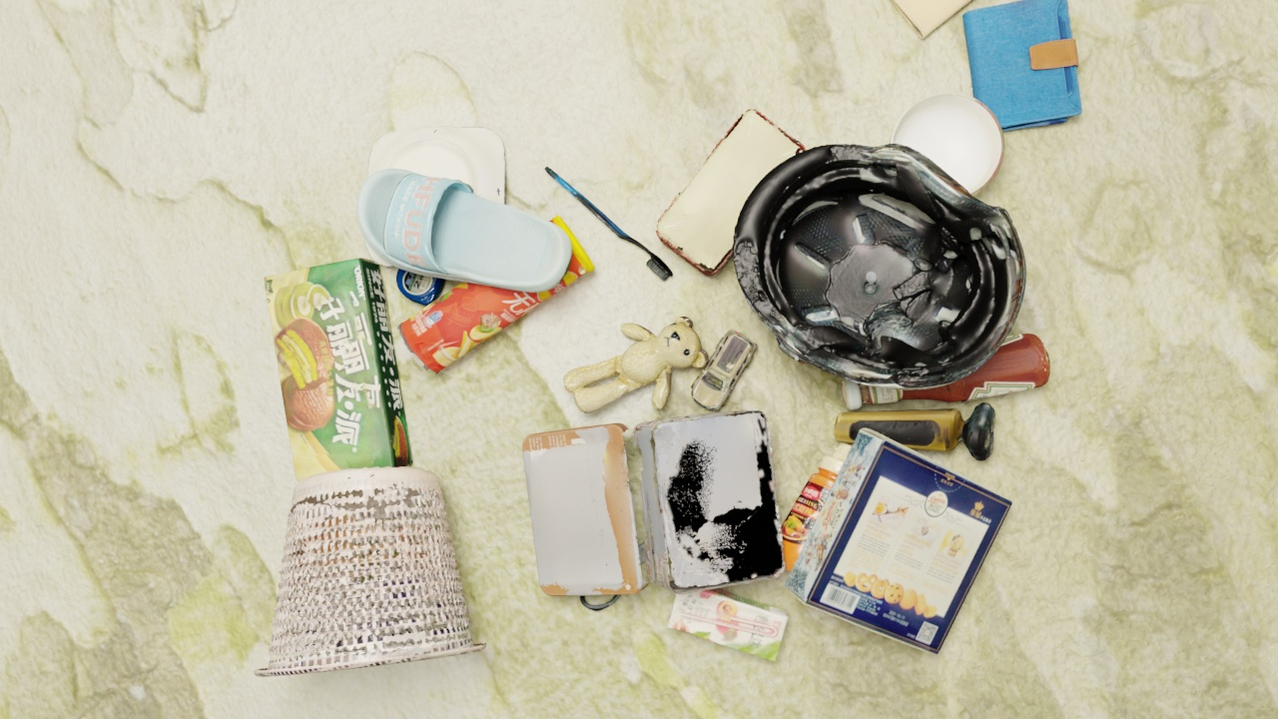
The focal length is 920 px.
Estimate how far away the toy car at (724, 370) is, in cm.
99.4
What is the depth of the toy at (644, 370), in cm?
98.8
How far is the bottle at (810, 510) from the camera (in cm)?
97.1
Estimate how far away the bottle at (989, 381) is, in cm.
96.0
